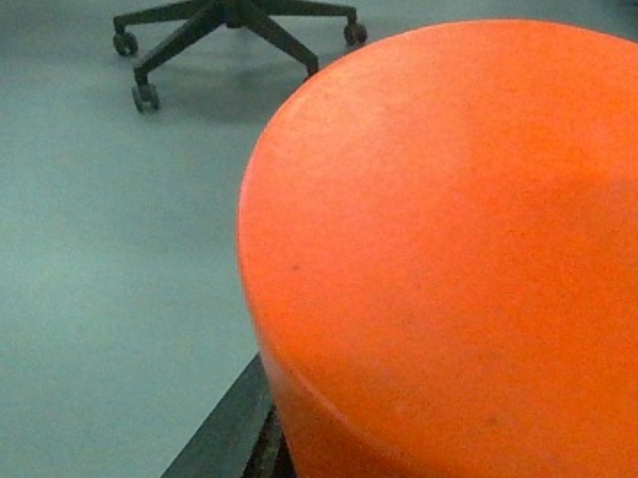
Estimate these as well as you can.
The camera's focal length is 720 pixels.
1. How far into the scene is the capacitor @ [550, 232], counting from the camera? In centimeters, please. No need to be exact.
6 centimeters
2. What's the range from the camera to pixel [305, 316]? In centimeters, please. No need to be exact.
6 centimeters
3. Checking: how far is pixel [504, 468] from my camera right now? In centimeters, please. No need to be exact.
6 centimeters
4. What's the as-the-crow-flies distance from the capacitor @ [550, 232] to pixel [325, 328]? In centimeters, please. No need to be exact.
2 centimeters
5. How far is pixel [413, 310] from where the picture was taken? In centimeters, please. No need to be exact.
6 centimeters
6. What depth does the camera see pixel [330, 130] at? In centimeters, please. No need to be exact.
6 centimeters
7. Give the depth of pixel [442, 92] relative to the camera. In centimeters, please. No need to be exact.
6 centimeters
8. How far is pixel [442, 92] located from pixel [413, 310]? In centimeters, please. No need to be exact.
2 centimeters
